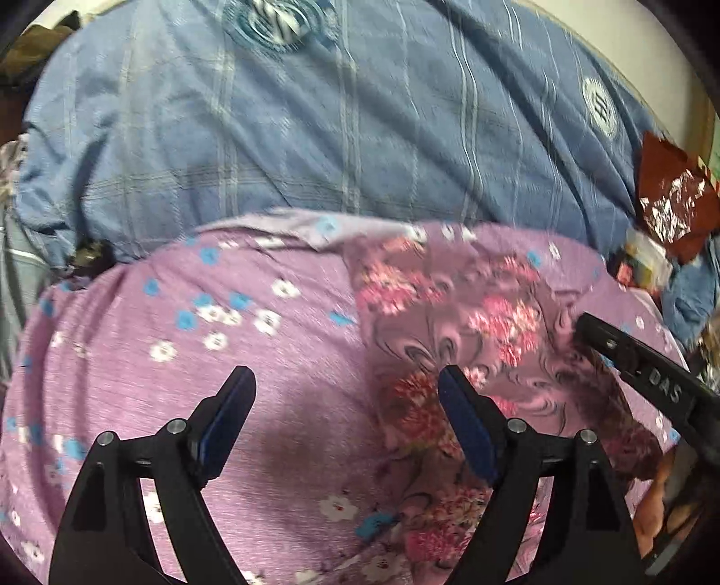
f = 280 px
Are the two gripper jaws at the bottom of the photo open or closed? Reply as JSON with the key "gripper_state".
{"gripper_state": "open"}
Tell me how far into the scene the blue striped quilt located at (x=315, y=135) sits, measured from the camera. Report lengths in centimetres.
24.7 cm
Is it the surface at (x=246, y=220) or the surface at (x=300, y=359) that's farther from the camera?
the surface at (x=246, y=220)
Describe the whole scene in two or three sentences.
A purple fabric with white and blue flowers is spread across the view, with a darker floral cloth lying on it and a blue checked fabric behind. A black two-jawed gripper reaches in from the bottom, and part of a hand shows at the right edge beside another black device. A few small items, including a shiny brown-red wrapper, sit at the right.
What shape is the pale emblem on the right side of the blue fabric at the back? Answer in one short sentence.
The emblem is oval.
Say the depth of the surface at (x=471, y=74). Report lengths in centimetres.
22.4 cm
